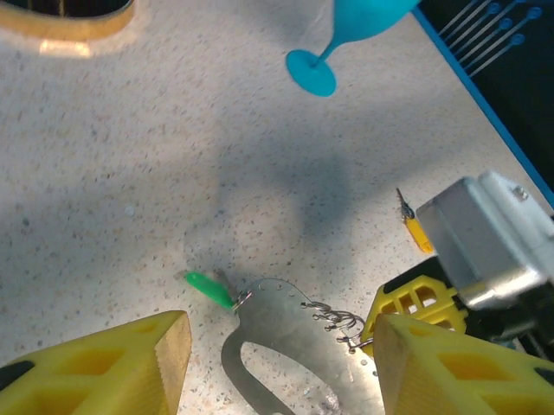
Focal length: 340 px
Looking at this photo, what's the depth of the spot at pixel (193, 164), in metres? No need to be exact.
0.30 metres

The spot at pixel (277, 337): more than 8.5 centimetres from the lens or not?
yes

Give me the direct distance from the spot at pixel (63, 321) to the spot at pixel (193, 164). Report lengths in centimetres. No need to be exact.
15 centimetres

